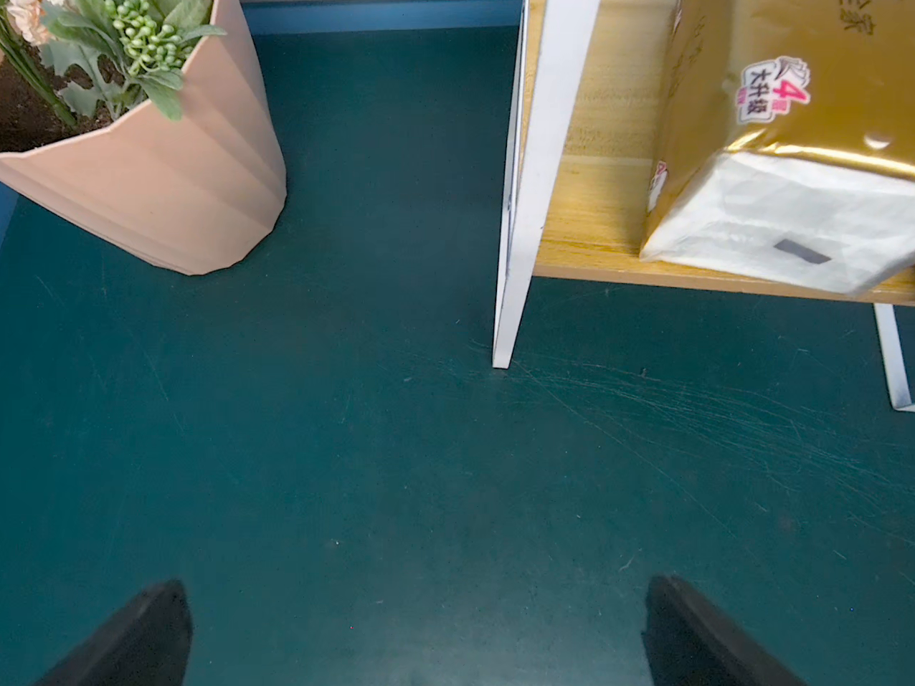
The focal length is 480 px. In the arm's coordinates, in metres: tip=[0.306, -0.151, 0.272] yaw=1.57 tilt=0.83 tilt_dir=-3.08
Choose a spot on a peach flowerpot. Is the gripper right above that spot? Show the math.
Peach flowerpot: at (122, 170)
Where the gripper would land: (441, 516)
Offset right in the picture ≈ -0.168 m
Offset up in the picture ≈ 0.169 m
Picture right, in the arm's axes = (cos(yaw), sin(yaw)) = (cos(1.57), sin(1.57)) = (0.001, 1.000)
Picture up, in the arm's axes = (-sin(yaw), cos(yaw)) = (-1.000, 0.001)
Move = offset right × picture right + offset up × picture up = -0.168 × (0.001, 1.000) + 0.169 × (-1.000, 0.001) = (-0.169, -0.168) m
Goal = tip + move = (0.306, -0.151) + (-0.169, -0.168) = (0.137, -0.319) m
Length of the move = √((-0.169)² + (-0.168)²) = 0.238 m
Lined up (within 0.02 m)? 0.238 ≥ 0.02, so no
